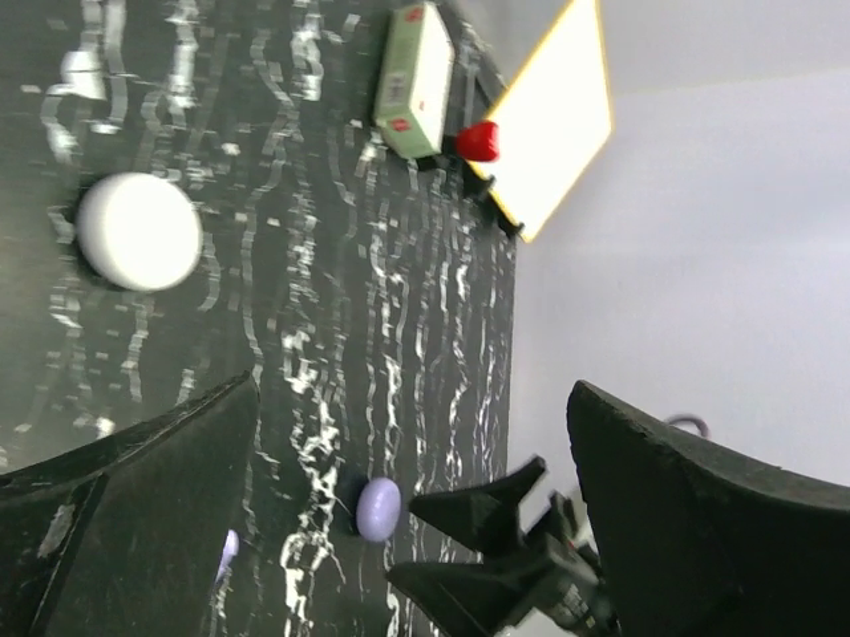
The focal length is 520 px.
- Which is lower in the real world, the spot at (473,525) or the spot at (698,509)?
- the spot at (473,525)
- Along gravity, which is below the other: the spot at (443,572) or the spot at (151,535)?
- the spot at (443,572)
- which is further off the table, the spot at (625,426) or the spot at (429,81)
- the spot at (625,426)
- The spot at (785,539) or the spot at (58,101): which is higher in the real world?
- the spot at (785,539)
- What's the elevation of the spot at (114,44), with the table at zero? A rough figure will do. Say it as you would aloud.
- zero centimetres
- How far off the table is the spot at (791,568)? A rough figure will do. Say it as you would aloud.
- twenty-three centimetres
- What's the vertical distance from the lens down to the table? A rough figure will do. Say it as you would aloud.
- twenty-one centimetres
